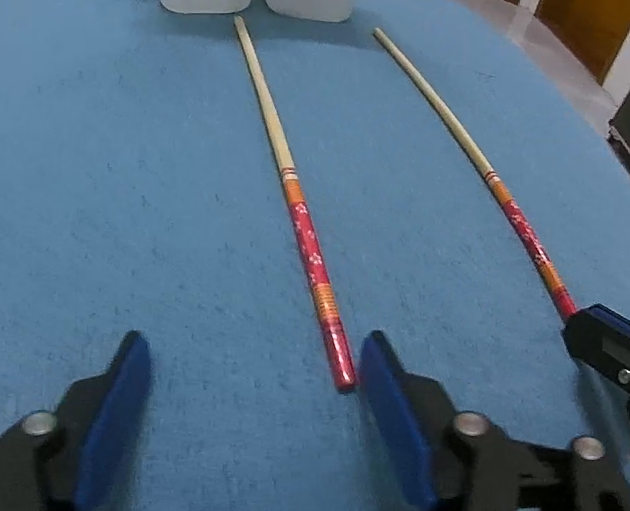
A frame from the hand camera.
**Question:** Figure out the depth difference between point 80,3 and the closer point 290,337
A) 5.8 cm B) 11.4 cm C) 3.0 cm
**Answer:** B) 11.4 cm

**Question:** Next: point 554,17 or point 315,375, which is closer to the camera?
A) point 315,375 B) point 554,17
**Answer:** A) point 315,375

**Question:** Need depth of point 577,74 from the camera.
A) 364.2 cm B) 179.0 cm
**Answer:** B) 179.0 cm

**Question:** At what distance from the camera does point 236,273 appear?
A) 24.8 cm B) 14.3 cm C) 8.2 cm
**Answer:** B) 14.3 cm

**Question:** How much distance separates the camera from point 466,340?
A) 6.6 cm B) 14.5 cm
**Answer:** B) 14.5 cm

